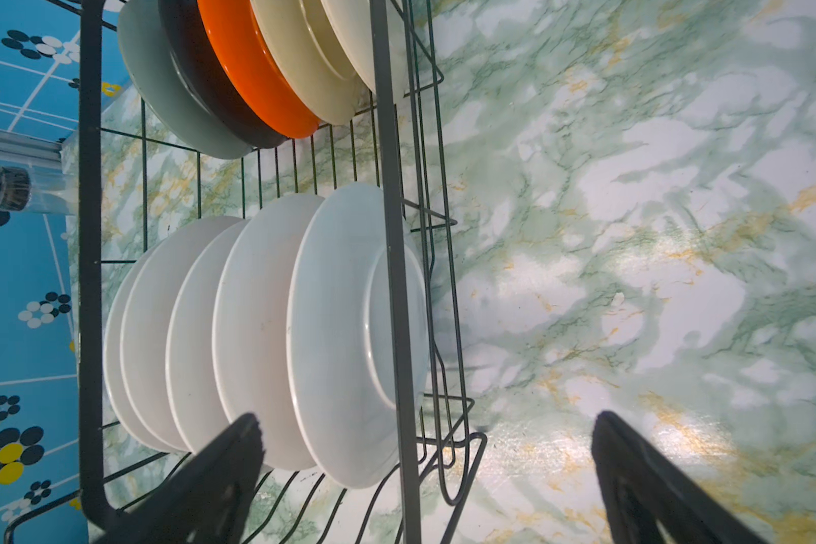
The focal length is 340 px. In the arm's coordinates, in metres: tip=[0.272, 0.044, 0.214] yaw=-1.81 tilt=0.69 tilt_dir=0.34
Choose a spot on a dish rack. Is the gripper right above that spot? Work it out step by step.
Dish rack: pixel (440, 449)
Spot straight below the gripper: (526, 325)
Gap right in the image ~ -0.074 m
Gap up in the image ~ -0.102 m
Image right, in the arm's axes = (cos(yaw), sin(yaw)) = (cos(-1.81), sin(-1.81)) = (-0.237, -0.972)
Image up, in the arm's axes = (-sin(yaw), cos(yaw)) = (0.972, -0.237)
Move = gap right * image right + gap up * image up = -0.074 * (-0.237, -0.972) + (-0.102) * (0.972, -0.237) = (-0.082, 0.096) m
Target = tip + move = (0.272, 0.044) + (-0.082, 0.096) = (0.190, 0.140) m
Distance to move = sqrt((-0.082)**2 + 0.096**2) = 0.126 m
Lined up (within 0.02 m)? 0.126 >= 0.02, so no
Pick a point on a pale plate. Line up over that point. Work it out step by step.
Pale plate: pixel (200, 419)
Spot straight below the gripper: (526, 325)
Gap right in the image ~ -0.162 m
Gap up in the image ~ -0.037 m
Image right, in the arm's axes = (cos(yaw), sin(yaw)) = (cos(-1.81), sin(-1.81)) = (-0.237, -0.972)
Image up, in the arm's axes = (-sin(yaw), cos(yaw)) = (0.972, -0.237)
Move = gap right * image right + gap up * image up = -0.162 * (-0.237, -0.972) + (-0.037) * (0.972, -0.237) = (0.002, 0.166) m
Target = tip + move = (0.272, 0.044) + (0.002, 0.166) = (0.274, 0.210) m
Distance to move = sqrt(0.002**2 + 0.166**2) = 0.166 m
Lined up already (within 0.02 m)? 0.166 >= 0.02, so no
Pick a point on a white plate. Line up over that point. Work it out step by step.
White plate: pixel (339, 317)
Spot straight below the gripper: (526, 325)
Gap right in the image ~ -0.076 m
Gap up in the image ~ 0.019 m
Image right, in the arm's axes = (cos(yaw), sin(yaw)) = (cos(-1.81), sin(-1.81)) = (-0.237, -0.972)
Image up, in the arm's axes = (-sin(yaw), cos(yaw)) = (0.972, -0.237)
Move = gap right * image right + gap up * image up = -0.076 * (-0.237, -0.972) + 0.019 * (0.972, -0.237) = (0.036, 0.069) m
Target = tip + move = (0.272, 0.044) + (0.036, 0.069) = (0.308, 0.113) m
Distance to move = sqrt(0.036**2 + 0.069**2) = 0.078 m
Lined up already (within 0.02 m)? 0.078 >= 0.02, so no
